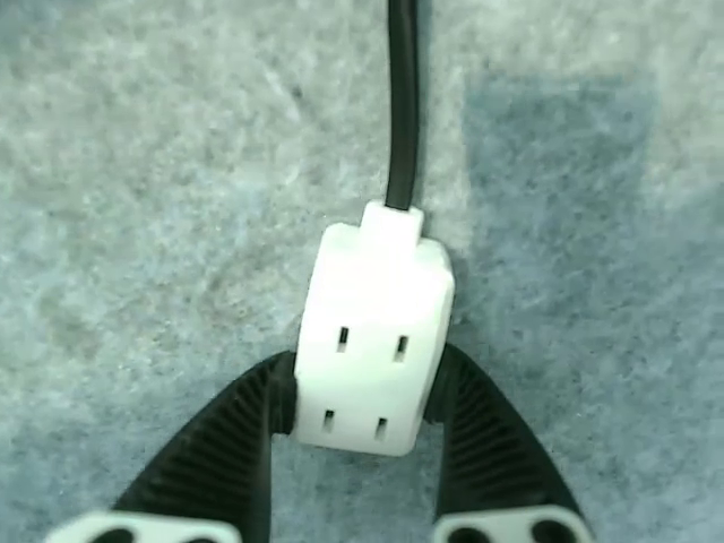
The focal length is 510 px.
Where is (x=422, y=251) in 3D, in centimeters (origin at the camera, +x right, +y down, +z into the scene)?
(0.9, -0.4, 10.4)

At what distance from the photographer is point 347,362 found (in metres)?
0.107

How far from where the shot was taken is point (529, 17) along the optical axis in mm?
96

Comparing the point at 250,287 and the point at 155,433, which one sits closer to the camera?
the point at 250,287

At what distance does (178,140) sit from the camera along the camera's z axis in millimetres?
104

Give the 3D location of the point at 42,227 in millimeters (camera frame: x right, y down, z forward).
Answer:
(-73, -10, 111)

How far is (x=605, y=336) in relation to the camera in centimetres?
13.3

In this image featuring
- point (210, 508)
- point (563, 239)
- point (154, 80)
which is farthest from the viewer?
point (563, 239)

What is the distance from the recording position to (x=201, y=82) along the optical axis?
0.099 m

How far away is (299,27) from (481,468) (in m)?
0.085

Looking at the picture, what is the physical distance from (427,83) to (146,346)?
0.091 meters

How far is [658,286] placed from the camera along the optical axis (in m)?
0.126

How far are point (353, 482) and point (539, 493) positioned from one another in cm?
8.6

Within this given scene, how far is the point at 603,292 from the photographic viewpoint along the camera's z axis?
0.126 m

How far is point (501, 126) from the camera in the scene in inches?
4.13

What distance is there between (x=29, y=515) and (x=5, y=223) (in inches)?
3.90

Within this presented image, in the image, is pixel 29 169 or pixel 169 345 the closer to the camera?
pixel 29 169

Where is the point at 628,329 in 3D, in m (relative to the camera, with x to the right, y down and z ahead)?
(0.064, 0.015, 0.132)

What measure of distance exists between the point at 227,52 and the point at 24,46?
0.123 feet

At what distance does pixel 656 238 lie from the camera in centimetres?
11.9

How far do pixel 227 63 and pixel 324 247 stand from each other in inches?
1.54

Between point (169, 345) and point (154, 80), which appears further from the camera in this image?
point (169, 345)

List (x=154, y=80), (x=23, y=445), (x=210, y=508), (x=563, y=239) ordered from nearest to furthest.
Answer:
(x=210, y=508), (x=154, y=80), (x=563, y=239), (x=23, y=445)
